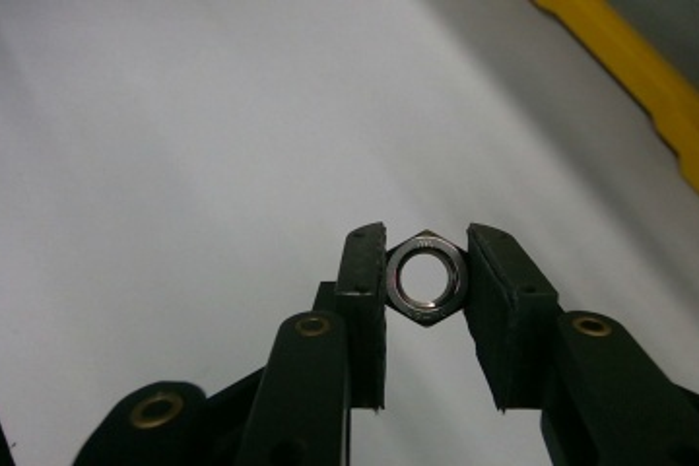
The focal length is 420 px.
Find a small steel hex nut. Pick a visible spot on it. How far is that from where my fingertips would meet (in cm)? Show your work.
Where the fingertips would meet: pixel (422, 257), depth: about 11.2 cm
Small steel hex nut: pixel (426, 313), depth: about 9.4 cm
Forward = object depth - fingertip depth = 9.4 - 11.2 = -1.8 cm
Right of the fingertips: about -0.1 cm
Down from the fingertips: about 1.1 cm
Total distance = sqrt(forward^2 + right^2 + down^2) = sqrt((-1.8)^2 + (-0.1)^2 + 1.1^2) = 2.1 cm
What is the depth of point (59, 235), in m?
0.18
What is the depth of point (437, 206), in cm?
20.0
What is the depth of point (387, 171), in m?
0.20
